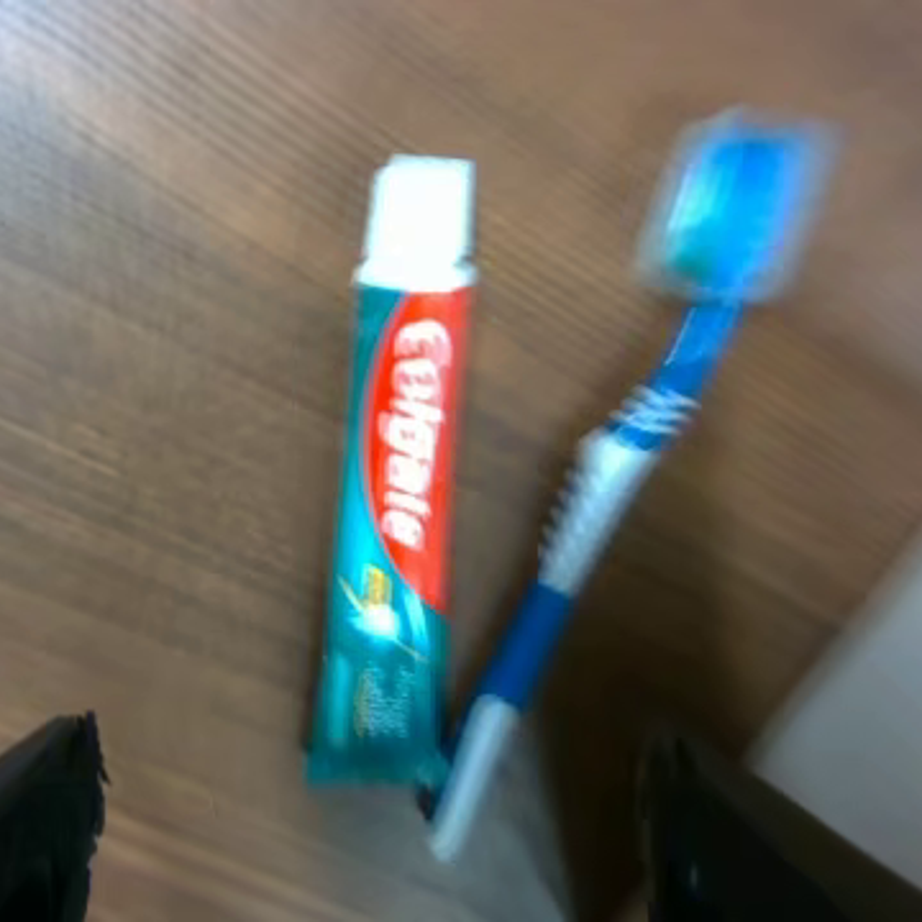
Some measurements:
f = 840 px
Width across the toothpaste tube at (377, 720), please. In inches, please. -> 0.9
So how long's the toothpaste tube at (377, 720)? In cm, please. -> 14.2
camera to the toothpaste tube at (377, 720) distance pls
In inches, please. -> 7.6
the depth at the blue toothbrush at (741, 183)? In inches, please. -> 6.5
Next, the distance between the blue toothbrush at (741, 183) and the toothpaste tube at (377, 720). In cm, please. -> 14.0
